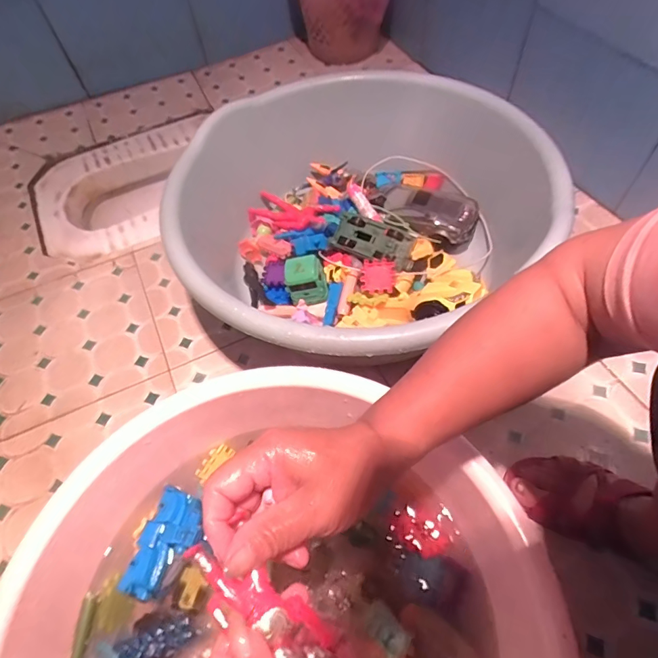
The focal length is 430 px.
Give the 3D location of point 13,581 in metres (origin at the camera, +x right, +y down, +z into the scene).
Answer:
(-0.290, 0.232, 0.396)

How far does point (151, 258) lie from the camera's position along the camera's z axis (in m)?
0.851

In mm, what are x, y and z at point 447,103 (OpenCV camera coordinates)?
(222, -421, 806)

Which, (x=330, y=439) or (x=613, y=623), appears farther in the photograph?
(x=613, y=623)

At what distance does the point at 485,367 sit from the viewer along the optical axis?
28.9cm

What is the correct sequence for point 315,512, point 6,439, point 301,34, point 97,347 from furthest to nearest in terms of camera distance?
point 301,34, point 97,347, point 6,439, point 315,512

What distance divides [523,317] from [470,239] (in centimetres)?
52.8

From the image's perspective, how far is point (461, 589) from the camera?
0.461m

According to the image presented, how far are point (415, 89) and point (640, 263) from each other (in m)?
0.702

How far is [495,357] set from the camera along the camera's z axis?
0.948 feet

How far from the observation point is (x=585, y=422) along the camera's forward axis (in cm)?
60.2

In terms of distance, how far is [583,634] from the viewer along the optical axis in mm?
476

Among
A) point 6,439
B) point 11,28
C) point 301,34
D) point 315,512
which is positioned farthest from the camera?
point 301,34

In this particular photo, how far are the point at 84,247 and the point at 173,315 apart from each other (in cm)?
30.1

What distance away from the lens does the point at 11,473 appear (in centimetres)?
62.2

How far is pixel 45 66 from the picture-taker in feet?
3.589

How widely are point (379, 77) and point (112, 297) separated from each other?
653mm

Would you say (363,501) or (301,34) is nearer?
(363,501)

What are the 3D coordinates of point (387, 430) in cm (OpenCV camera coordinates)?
(3.7, 6.4, 27.1)

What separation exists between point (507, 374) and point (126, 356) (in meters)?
0.632

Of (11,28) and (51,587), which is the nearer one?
(51,587)

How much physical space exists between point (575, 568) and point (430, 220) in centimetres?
55.5

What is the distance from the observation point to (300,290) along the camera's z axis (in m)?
0.700
